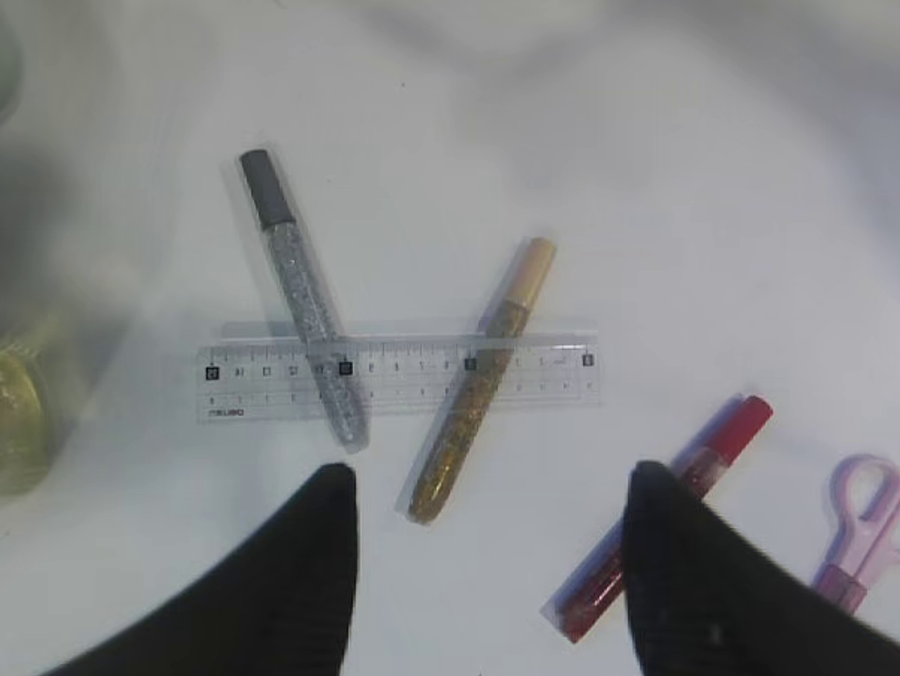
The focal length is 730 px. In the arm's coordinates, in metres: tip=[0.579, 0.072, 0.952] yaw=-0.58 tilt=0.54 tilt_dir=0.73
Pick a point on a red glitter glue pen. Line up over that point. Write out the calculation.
Red glitter glue pen: pixel (601, 588)
Going straight down, the gripper lands at: (417, 464)
Gap right in the picture ≈ 0.075 m
Gap up in the picture ≈ -0.049 m
Picture right, in the arm's axes = (cos(yaw), sin(yaw)) = (cos(-0.58), sin(-0.58)) = (0.836, -0.548)
Picture up, in the arm's axes = (-sin(yaw), cos(yaw)) = (0.548, 0.836)
Move = gap right × picture right + gap up × picture up = 0.075 × (0.836, -0.548) + (-0.049) × (0.548, 0.836) = (0.036, -0.082) m
New position = tip + move = (0.579, 0.072) + (0.036, -0.082) = (0.615, -0.010) m
Length of the move = √(0.036² + (-0.082)²) = 0.090 m
Lined up before the move (within 0.02 m)? 0.090 ≥ 0.02, so no
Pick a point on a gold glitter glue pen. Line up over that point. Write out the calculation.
Gold glitter glue pen: pixel (482, 380)
Going straight down, the gripper lands at: (417, 464)
Gap right in the picture ≈ 0.025 m
Gap up in the picture ≈ 0.034 m
Picture right, in the arm's axes = (cos(yaw), sin(yaw)) = (cos(-0.58), sin(-0.58)) = (0.836, -0.548)
Picture up, in the arm's axes = (-sin(yaw), cos(yaw)) = (0.548, 0.836)
Move = gap right × picture right + gap up × picture up = 0.025 × (0.836, -0.548) + 0.034 × (0.548, 0.836) = (0.040, 0.015) m
New position = tip + move = (0.579, 0.072) + (0.040, 0.015) = (0.619, 0.087) m
Length of the move = √(0.040² + 0.015²) = 0.043 m
Lined up before the move (within 0.02 m)? 0.043 ≥ 0.02, so no
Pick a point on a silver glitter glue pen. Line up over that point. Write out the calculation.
Silver glitter glue pen: pixel (302, 319)
Going straight down, the gripper lands at: (417, 464)
Gap right in the picture ≈ -0.049 m
Gap up in the picture ≈ 0.058 m
Picture right, in the arm's axes = (cos(yaw), sin(yaw)) = (cos(-0.58), sin(-0.58)) = (0.836, -0.548)
Picture up, in the arm's axes = (-sin(yaw), cos(yaw)) = (0.548, 0.836)
Move = gap right × picture right + gap up × picture up = -0.049 × (0.836, -0.548) + 0.058 × (0.548, 0.836) = (-0.009, 0.075) m
New position = tip + move = (0.579, 0.072) + (-0.009, 0.075) = (0.570, 0.147) m
Length of the move = √((-0.009)² + 0.075²) = 0.076 m
Lined up before the move (within 0.02 m)? 0.076 ≥ 0.02, so no
